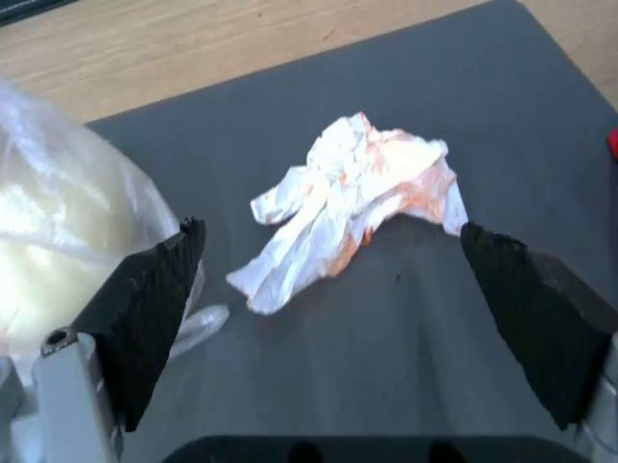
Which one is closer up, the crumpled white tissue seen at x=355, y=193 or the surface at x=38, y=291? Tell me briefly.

That's the surface at x=38, y=291.

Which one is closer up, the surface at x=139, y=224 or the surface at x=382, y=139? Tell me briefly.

That's the surface at x=139, y=224.

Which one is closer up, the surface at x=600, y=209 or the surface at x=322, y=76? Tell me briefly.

That's the surface at x=600, y=209.

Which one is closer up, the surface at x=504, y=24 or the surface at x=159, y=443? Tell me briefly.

That's the surface at x=159, y=443.

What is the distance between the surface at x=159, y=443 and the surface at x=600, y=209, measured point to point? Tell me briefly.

Straight line: 23.4 centimeters.

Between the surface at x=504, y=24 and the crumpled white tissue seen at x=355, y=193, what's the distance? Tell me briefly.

They're about 18.2 centimeters apart.

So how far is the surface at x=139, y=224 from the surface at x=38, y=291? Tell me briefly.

Just about 3.8 centimeters.

